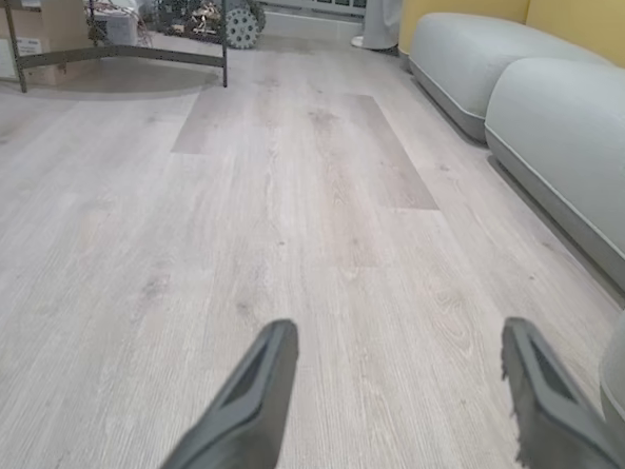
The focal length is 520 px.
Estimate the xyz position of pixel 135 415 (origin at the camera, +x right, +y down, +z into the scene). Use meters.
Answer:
(-0.238, 0.247, 0.736)

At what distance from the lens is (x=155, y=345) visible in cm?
86.5

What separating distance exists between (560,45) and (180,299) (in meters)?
1.661

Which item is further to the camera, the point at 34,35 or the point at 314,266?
the point at 34,35

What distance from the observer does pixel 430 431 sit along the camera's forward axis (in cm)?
70.6

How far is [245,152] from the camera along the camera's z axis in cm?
162.7

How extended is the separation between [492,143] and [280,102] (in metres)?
0.878

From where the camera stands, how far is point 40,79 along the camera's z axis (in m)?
2.063

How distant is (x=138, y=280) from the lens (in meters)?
1.024

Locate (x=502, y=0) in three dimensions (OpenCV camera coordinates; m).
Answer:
(0.972, -1.218, 2.604)

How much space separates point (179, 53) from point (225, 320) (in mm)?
1626

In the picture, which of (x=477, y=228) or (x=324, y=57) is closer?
(x=477, y=228)

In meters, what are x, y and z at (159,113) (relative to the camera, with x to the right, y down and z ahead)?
(-0.507, -0.409, 1.907)

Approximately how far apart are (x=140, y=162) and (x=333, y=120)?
75.5 centimetres

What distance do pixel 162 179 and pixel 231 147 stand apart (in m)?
0.307

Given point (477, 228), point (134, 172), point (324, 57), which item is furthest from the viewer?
point (324, 57)

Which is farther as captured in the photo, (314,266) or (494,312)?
(314,266)

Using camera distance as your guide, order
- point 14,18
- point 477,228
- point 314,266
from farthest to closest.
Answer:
point 14,18, point 477,228, point 314,266

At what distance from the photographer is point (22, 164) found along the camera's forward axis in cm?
145.0

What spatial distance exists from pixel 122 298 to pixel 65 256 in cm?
19.6

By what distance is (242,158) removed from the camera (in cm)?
159.4

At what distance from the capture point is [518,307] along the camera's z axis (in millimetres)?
979

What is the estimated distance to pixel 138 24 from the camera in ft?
9.924
